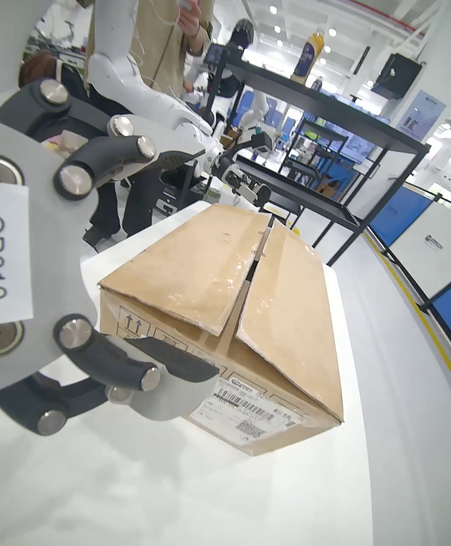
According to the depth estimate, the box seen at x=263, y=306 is 21.1 cm from the camera.
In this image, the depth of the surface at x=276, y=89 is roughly 75.5 cm.
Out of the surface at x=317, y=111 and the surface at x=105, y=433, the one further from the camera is the surface at x=317, y=111.
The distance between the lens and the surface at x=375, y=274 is 261.5 cm.
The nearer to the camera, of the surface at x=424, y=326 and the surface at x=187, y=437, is the surface at x=187, y=437.
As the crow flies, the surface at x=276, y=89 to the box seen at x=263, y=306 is 91.7 cm.
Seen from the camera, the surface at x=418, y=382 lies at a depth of 137.7 cm.
